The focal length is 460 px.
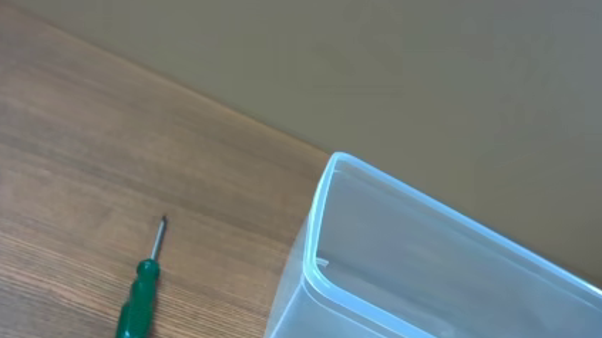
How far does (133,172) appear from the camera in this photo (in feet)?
1.330

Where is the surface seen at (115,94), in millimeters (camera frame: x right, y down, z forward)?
(-197, -79, 503)

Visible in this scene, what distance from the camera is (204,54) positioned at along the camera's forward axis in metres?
0.589

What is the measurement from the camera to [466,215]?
0.683 m

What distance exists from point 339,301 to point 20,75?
388 mm

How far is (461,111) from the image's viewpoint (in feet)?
1.992

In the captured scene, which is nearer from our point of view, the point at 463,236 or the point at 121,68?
the point at 463,236

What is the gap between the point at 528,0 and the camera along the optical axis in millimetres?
540

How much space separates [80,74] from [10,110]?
0.119m

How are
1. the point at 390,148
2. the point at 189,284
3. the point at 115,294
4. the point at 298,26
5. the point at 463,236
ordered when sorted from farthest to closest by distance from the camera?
the point at 390,148 > the point at 298,26 > the point at 463,236 > the point at 189,284 > the point at 115,294

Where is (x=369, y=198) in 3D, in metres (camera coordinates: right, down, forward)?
(0.059, 0.026, 0.398)

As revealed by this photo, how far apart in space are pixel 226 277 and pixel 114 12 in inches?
15.24

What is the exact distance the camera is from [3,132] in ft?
1.215

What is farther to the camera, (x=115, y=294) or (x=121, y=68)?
(x=121, y=68)

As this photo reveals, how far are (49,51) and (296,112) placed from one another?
29.2 cm

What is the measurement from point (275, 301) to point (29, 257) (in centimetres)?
16.8

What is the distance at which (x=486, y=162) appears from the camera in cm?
64.1

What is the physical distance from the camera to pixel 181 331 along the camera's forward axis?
0.949 ft

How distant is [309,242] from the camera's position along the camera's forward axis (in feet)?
0.854

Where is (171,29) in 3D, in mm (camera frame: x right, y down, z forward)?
(-157, -169, 577)

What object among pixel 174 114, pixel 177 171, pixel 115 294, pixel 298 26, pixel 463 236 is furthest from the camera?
pixel 298 26

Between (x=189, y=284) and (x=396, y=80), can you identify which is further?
(x=396, y=80)

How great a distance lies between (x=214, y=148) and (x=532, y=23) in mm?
402
